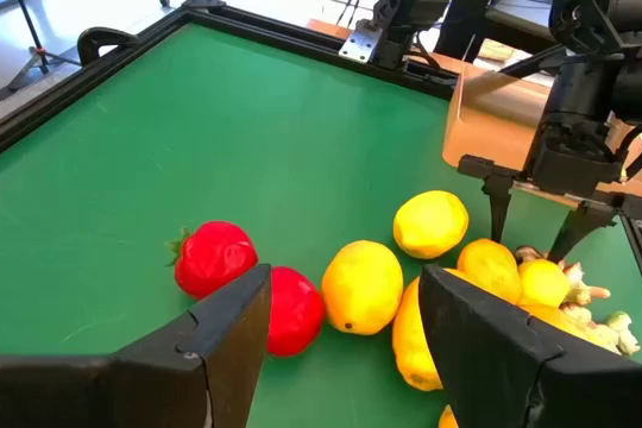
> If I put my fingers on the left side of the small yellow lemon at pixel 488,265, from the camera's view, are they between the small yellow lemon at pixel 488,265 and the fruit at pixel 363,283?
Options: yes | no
yes
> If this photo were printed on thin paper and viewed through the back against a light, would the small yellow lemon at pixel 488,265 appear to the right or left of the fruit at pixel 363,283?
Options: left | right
left
